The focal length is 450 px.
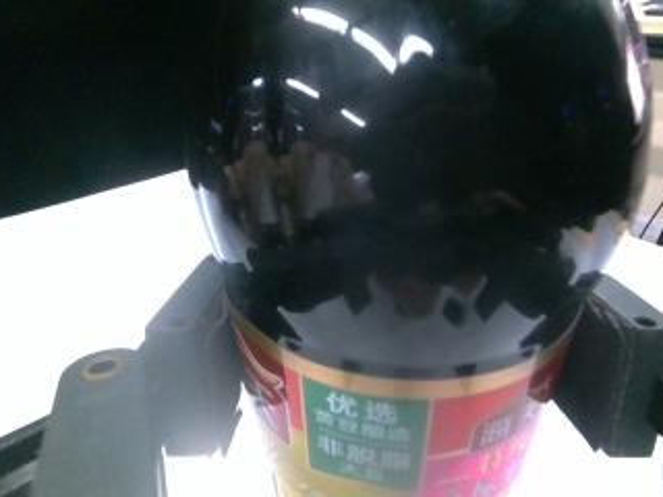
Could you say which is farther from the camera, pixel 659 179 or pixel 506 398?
pixel 659 179

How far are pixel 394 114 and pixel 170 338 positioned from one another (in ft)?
0.156

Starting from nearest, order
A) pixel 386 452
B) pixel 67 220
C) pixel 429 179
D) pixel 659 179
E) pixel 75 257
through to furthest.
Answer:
1. pixel 429 179
2. pixel 386 452
3. pixel 75 257
4. pixel 67 220
5. pixel 659 179

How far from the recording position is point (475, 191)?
43 mm

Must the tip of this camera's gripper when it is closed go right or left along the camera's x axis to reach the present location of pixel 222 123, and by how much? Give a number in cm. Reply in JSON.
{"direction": "left", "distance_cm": 2.5}

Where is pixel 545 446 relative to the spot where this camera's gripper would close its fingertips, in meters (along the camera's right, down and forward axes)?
(0.077, 0.075, 0.073)

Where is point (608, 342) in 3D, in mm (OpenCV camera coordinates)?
(45, 16, 72)

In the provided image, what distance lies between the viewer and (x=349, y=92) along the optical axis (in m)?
0.042

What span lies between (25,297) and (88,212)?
12.2cm

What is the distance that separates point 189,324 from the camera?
0.070m

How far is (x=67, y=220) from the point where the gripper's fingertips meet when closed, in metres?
0.359

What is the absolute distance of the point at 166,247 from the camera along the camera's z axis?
0.339 metres

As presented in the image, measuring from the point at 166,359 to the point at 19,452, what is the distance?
22 millimetres

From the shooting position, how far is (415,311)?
0.163 feet

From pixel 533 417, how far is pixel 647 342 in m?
0.021

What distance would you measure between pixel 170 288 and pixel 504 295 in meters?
0.274

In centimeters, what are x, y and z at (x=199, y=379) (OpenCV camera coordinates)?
(-2.0, 2.0, 7.0)

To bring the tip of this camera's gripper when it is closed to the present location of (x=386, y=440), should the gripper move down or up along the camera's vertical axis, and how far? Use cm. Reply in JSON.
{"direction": "down", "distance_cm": 1.8}

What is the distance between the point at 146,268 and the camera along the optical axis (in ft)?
1.037

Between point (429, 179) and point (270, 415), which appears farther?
point (270, 415)

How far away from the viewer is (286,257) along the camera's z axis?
0.166 feet

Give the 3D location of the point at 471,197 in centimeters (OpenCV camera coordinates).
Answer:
(1.4, -0.5, 4.3)

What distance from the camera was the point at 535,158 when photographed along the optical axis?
0.140ft

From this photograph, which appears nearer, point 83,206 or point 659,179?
point 83,206

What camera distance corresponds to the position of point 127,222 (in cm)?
37.7

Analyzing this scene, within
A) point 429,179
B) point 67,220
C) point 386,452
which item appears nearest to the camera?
point 429,179

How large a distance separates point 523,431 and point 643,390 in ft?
0.067
